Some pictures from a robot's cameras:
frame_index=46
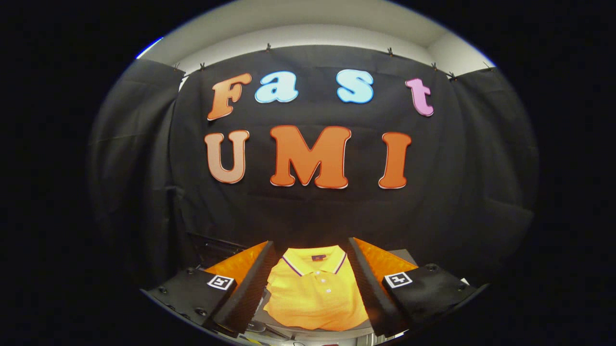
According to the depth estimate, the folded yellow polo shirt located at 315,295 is 25.3 cm from the camera.
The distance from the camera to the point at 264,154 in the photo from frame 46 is 80.9 cm.
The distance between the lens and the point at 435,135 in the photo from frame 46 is 72.1 cm.
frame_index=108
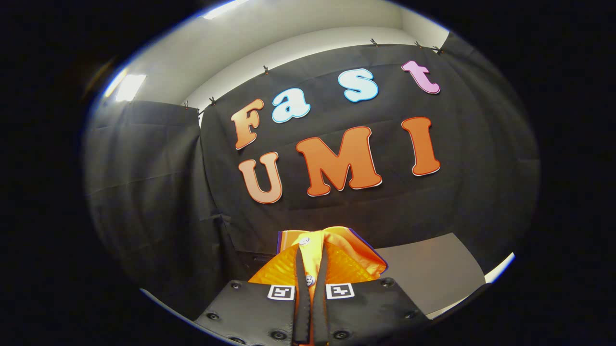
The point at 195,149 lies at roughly 101.1 cm from the camera.
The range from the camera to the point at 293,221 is 87.4 cm.
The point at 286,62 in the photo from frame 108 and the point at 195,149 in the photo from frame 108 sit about 106.7 cm from each other.
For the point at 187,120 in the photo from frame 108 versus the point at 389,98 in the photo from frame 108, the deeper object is the point at 187,120 in the photo from frame 108.
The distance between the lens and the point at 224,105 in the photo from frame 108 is 105.8 cm.
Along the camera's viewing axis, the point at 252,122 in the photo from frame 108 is 94.8 cm out.
